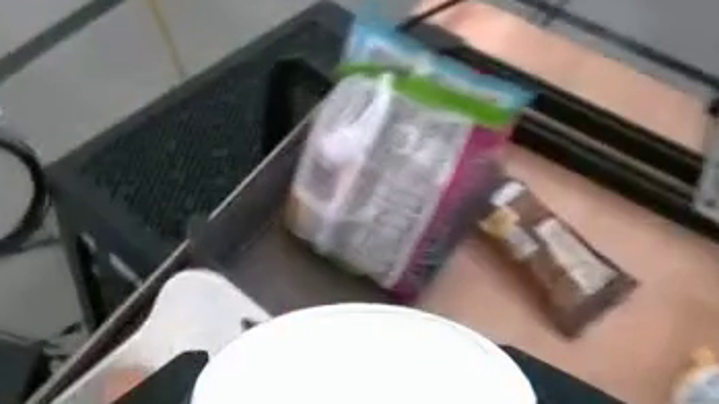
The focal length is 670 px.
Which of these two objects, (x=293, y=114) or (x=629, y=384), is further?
(x=293, y=114)

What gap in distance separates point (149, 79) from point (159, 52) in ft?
0.410

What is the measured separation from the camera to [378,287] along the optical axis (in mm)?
475

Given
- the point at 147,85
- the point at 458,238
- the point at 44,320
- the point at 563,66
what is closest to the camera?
the point at 458,238

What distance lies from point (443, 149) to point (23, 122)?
5.012ft

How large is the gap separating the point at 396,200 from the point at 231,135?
1.803ft

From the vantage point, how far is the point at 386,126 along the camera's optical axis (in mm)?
422

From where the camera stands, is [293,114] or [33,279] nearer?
[293,114]

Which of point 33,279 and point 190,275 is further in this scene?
point 33,279

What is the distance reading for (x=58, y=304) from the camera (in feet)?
4.346

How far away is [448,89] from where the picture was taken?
0.419 metres

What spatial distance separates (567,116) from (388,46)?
25.7cm

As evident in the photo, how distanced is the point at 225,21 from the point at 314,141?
173.1cm

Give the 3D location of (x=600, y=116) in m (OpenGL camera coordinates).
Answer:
(0.211, 0.074, -0.628)

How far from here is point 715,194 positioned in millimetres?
584

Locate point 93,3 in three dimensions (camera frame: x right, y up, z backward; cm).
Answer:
(-81.3, 60.7, -199.8)

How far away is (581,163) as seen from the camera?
598 millimetres

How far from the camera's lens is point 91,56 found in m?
1.838

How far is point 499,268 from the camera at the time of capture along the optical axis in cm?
51.6

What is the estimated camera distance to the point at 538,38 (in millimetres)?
718

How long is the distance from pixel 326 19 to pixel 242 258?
2.541 feet

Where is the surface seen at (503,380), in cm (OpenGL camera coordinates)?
(1.8, -2.3, -8.7)

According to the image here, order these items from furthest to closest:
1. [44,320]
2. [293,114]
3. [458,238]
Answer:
1. [44,320]
2. [293,114]
3. [458,238]
